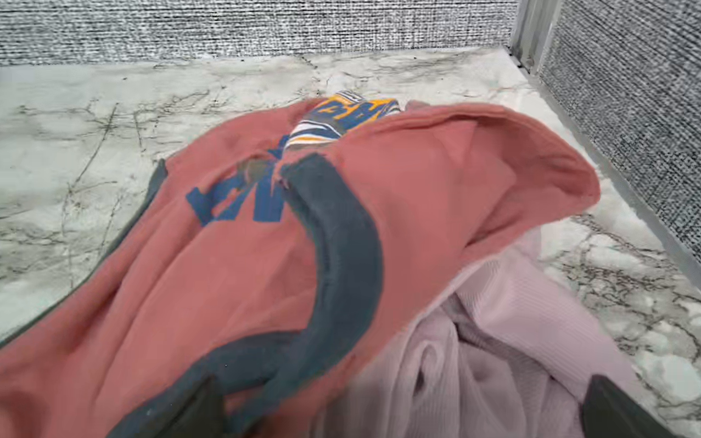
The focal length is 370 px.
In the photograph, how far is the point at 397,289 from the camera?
4.41 inches

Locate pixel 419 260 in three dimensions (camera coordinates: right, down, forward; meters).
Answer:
(0.023, 0.012, 0.118)

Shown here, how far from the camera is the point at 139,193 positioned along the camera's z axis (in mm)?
276

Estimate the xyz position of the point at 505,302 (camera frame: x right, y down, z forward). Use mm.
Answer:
(68, 34, 155)

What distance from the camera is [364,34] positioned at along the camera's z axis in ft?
1.403

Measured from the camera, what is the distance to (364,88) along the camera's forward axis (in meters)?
0.351

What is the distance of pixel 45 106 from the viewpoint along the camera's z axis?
0.348m

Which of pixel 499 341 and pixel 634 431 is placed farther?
pixel 499 341

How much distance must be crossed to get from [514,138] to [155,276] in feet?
0.536

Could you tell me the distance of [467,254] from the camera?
0.129 meters

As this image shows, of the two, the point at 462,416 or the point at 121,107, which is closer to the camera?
the point at 462,416

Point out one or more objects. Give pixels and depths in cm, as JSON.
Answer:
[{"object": "pale pink fabric", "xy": [510, 344], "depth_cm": 15.1}, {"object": "salmon garment", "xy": [150, 327], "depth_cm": 14.1}]

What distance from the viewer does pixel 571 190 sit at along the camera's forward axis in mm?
172

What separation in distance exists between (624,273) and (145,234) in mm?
259

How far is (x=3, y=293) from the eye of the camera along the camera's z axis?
0.232 meters

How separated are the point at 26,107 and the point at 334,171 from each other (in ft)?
1.137

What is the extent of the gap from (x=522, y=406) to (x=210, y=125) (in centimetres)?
29.2

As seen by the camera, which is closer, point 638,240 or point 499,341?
point 499,341
